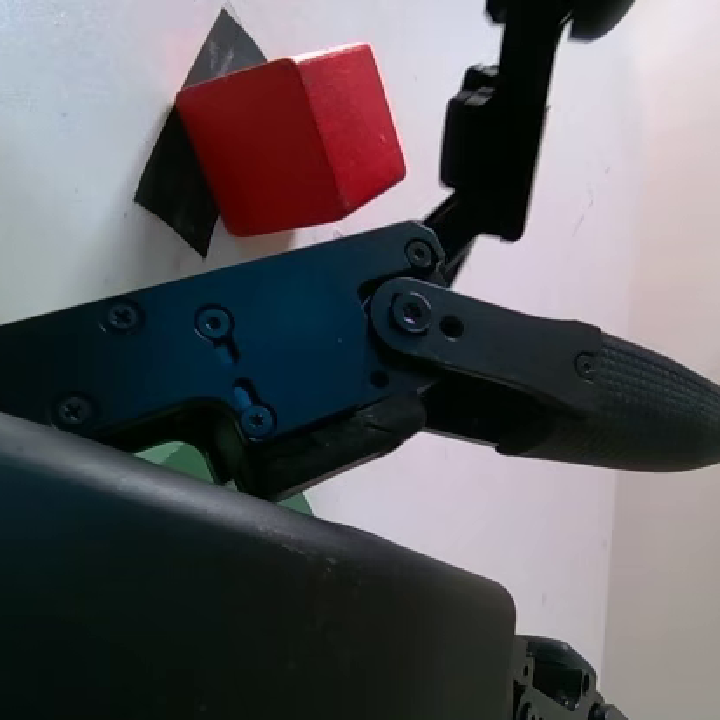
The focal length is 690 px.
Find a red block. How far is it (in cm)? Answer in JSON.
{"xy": [295, 138], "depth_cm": 19.6}
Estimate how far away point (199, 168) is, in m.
0.216
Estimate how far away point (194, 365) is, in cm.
7.9
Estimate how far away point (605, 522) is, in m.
0.625
